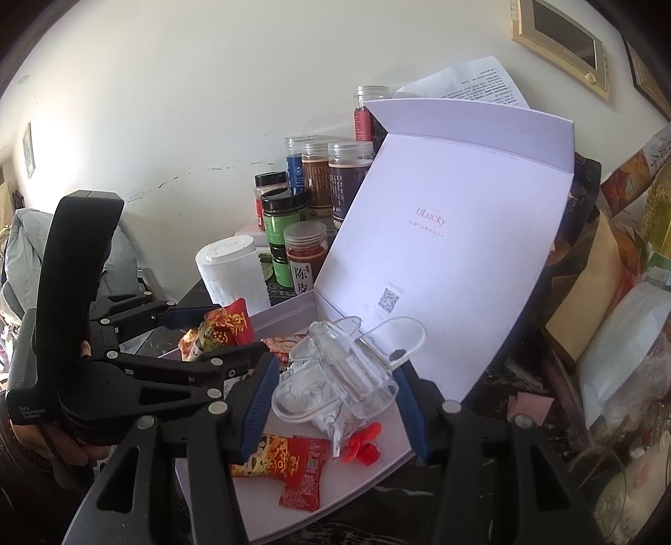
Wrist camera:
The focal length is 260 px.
A string stretched from the surface at (431, 443) to the surface at (420, 241) would measure 19 cm.
Measured from the camera, the surface at (275, 437) is 21 cm away.
For the surface at (217, 372) versus the surface at (412, 266), the deeper object is the surface at (412, 266).
Measured from the camera, the surface at (336, 259) is 31 cm away.
The range from the camera to the surface at (420, 241) is 23 cm.
A string stretched from the surface at (217, 372) to the surface at (336, 259) would measure 21 cm.
From the lens, the surface at (431, 443) is about 6 cm away.
